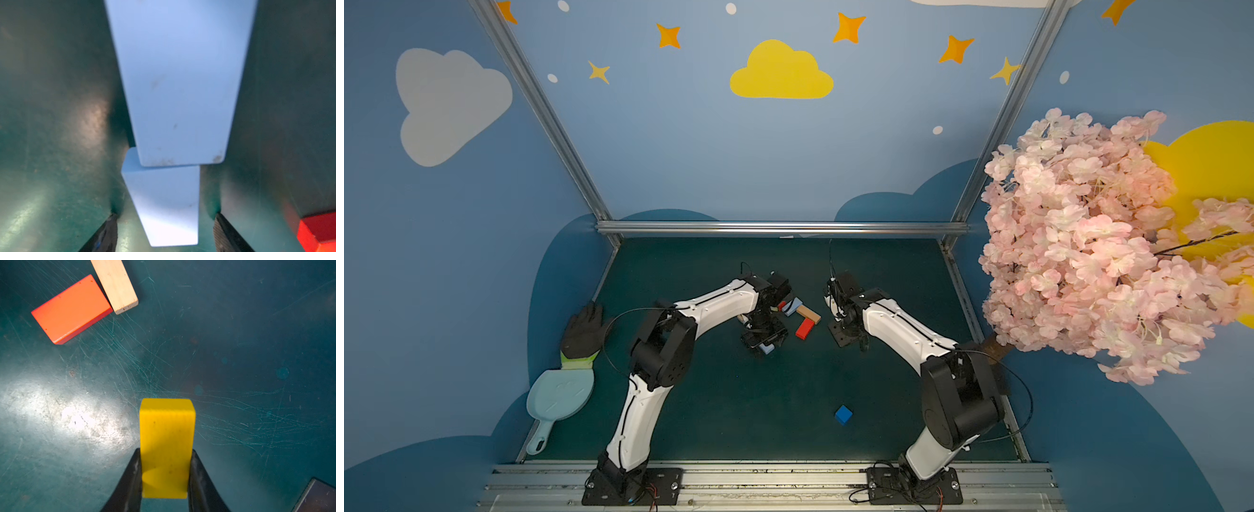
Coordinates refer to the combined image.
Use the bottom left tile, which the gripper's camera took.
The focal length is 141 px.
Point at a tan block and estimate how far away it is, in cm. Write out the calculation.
Pixel: (114, 283)
Edge pixels: (103, 287), (128, 276)
Span in the image = √((128 − 103)² + (287 − 276)²) = 27 px
Physical span ≈ 2.5 cm
Distance = focal length × physical span ÷ span in the image = 141 × 2.5 ÷ 27 = 13.1 cm
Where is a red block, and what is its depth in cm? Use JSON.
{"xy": [71, 308], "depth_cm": 12.6}
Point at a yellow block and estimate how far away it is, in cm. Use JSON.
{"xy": [167, 426], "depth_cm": 7.2}
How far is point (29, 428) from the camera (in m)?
0.148
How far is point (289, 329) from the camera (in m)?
0.182
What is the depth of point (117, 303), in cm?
13.2
